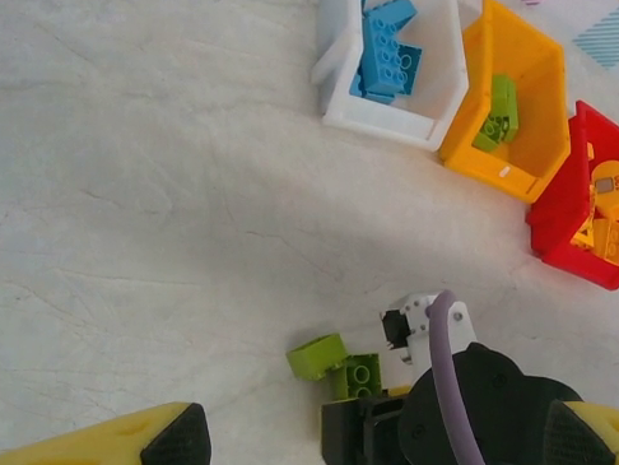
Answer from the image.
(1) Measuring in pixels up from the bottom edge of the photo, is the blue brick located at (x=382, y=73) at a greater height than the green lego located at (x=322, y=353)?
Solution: Yes.
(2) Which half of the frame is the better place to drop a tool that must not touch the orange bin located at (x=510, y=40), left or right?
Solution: Left.
